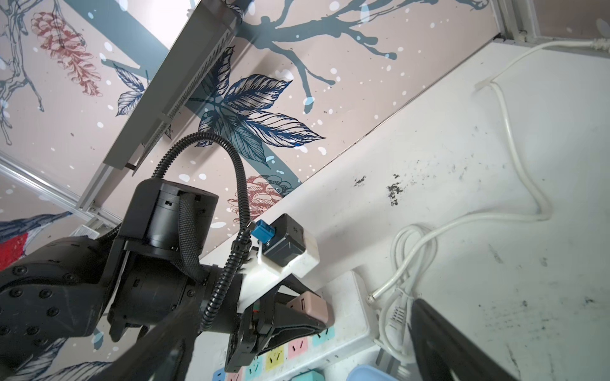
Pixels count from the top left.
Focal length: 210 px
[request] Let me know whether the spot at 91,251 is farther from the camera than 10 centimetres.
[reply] Yes
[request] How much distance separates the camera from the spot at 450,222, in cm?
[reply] 26.3 centimetres
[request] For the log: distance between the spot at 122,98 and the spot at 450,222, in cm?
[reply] 77.3 centimetres
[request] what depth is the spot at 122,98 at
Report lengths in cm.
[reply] 56.6 centimetres
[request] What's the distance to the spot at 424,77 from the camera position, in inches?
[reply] 19.7 inches
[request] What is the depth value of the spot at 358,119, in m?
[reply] 0.564 metres
